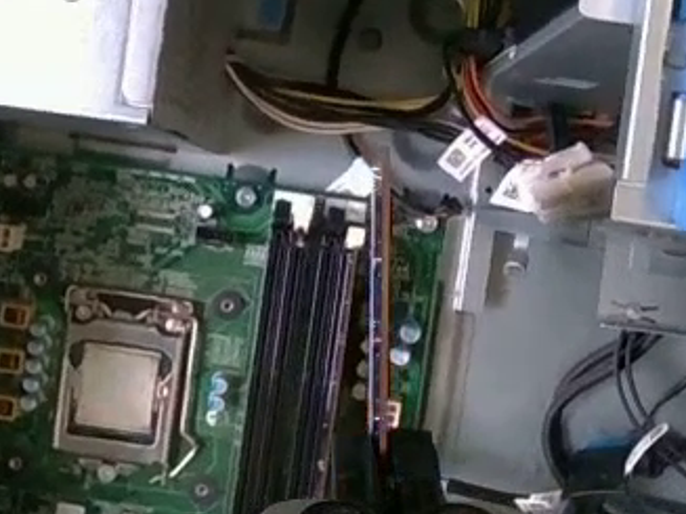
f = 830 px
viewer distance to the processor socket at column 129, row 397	0.326 meters
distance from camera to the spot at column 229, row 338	0.331 meters
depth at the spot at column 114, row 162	0.326 meters
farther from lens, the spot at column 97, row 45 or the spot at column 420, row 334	the spot at column 420, row 334
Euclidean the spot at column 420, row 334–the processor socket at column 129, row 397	0.118 meters
